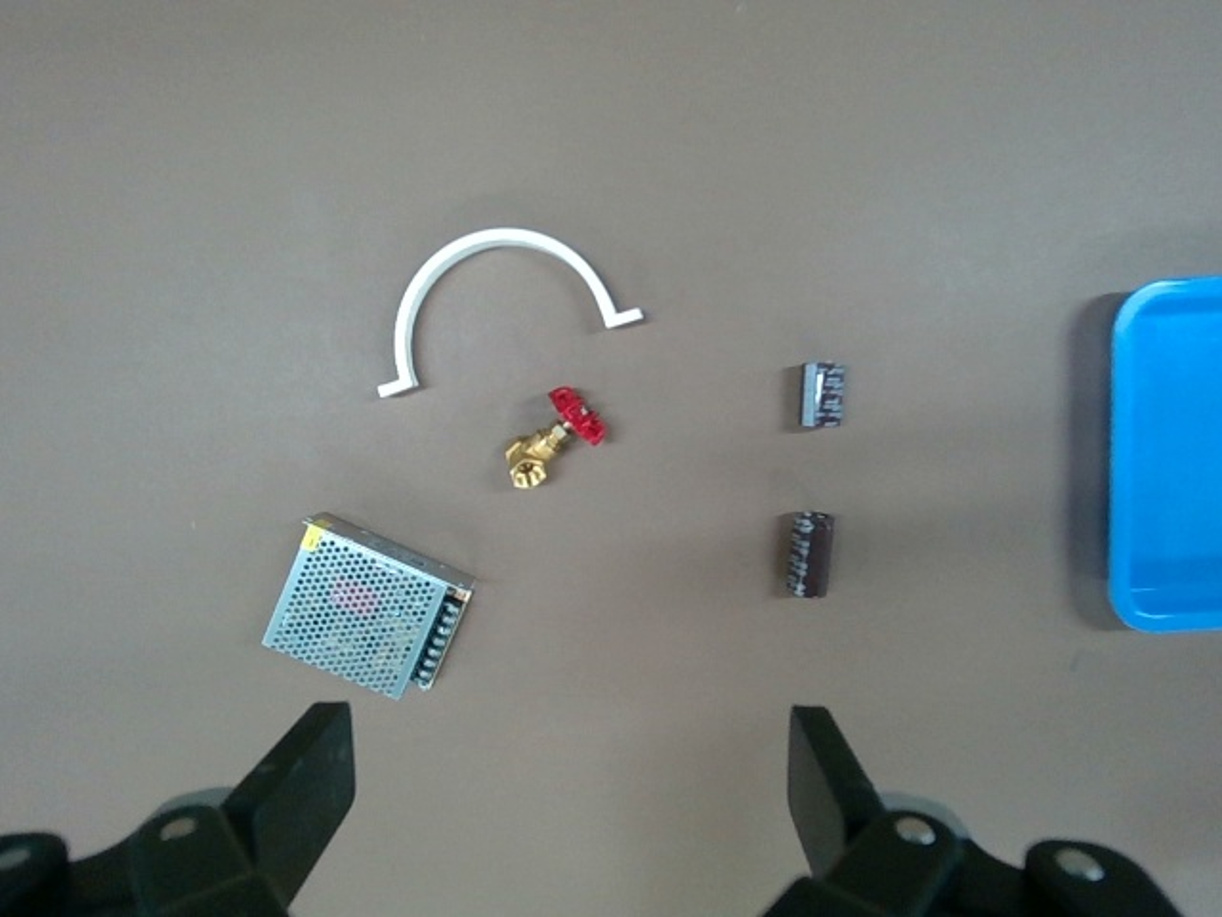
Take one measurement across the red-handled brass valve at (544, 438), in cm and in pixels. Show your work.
True span ≈ 7.2 cm
Opposite edges: (508, 463), (588, 408)
Apparent span = √((588 − 508)² + (463 − 408)²) = 97 px
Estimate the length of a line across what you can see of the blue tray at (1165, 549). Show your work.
True span ≈ 26.2 cm
Opposite edges: (1165, 281), (1165, 631)
Apparent span = 631 − 281 = 350 px
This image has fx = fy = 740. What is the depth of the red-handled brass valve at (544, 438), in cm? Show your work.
Depth = focal length × true span ÷ apparent span = 740 × 7.2 ÷ 97 = 54.9 cm
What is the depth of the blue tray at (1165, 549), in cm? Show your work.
Depth = focal length × true span ÷ apparent span = 740 × 26.2 ÷ 350 = 55.4 cm
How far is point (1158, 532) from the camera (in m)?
0.581
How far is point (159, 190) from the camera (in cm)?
54.1
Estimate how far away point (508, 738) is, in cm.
59.2
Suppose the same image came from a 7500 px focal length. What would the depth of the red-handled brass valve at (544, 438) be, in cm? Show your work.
Depth = focal length × true span ÷ apparent span = 7500 × 7.2 ÷ 97 = 556.7 cm
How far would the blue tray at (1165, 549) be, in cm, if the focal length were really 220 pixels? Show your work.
Depth = focal length × true span ÷ apparent span = 220 × 26.2 ÷ 350 = 16.5 cm
